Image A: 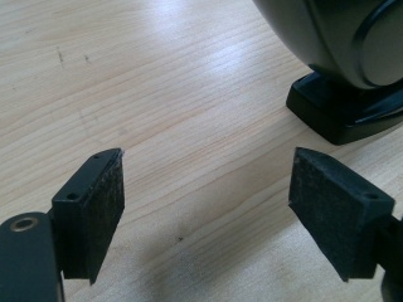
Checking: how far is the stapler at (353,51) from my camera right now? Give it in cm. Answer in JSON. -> {"estimate_cm": 10.3}
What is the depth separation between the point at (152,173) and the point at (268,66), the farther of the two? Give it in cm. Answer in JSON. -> {"estimate_cm": 5.5}
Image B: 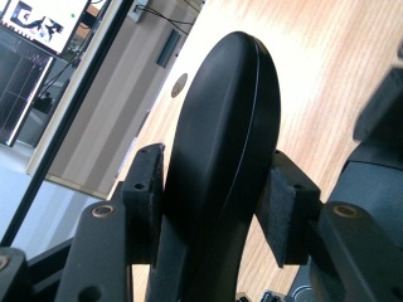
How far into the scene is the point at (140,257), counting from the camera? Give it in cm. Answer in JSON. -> {"estimate_cm": 7.8}
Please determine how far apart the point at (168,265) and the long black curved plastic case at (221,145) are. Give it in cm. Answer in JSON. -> {"estimate_cm": 4.2}
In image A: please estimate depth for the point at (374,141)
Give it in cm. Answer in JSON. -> {"estimate_cm": 15.9}
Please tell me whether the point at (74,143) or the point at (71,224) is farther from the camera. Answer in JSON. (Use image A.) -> {"estimate": "point at (74,143)"}
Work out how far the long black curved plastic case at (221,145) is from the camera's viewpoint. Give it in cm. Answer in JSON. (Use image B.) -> {"estimate_cm": 7.8}
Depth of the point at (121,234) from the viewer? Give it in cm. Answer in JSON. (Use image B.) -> {"estimate_cm": 6.0}
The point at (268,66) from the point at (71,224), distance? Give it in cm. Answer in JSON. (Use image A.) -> {"estimate_cm": 18.4}
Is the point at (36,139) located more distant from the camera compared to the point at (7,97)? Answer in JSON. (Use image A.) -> {"estimate": false}
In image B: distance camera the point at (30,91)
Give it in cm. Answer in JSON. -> {"estimate_cm": 158.4}
